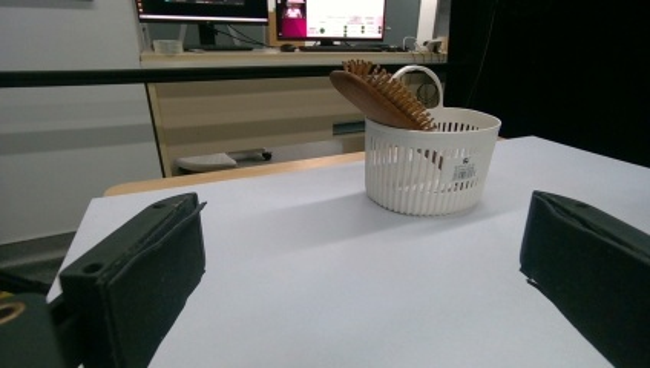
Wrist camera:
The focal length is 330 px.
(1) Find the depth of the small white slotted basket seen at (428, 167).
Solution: about 0.35 meters
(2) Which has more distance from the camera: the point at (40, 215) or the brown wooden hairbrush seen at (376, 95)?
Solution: the point at (40, 215)
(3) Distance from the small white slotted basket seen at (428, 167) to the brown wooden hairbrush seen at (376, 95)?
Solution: about 0.10 meters
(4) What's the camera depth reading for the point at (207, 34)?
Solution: about 1.72 meters
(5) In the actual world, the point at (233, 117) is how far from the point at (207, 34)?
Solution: about 0.58 meters
